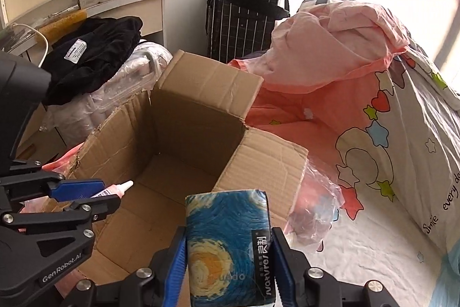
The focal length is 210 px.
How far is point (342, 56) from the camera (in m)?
0.322
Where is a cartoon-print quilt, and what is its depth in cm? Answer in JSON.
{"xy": [350, 88], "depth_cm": 36.7}
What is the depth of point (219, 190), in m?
0.208
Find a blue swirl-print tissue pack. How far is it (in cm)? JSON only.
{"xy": [228, 235], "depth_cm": 10.1}
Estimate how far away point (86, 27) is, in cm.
32.9
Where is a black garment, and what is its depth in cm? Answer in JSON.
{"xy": [111, 41], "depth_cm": 31.8}
